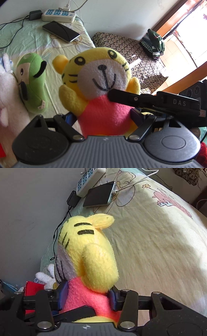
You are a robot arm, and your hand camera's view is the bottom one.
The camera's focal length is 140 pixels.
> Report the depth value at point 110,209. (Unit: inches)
13.7 in
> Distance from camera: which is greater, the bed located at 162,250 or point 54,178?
Point 54,178
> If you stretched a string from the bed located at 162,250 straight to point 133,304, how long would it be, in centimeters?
14.4 cm
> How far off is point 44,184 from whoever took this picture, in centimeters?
53.9 cm
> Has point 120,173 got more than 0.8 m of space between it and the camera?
No
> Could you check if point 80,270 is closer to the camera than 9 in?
Yes
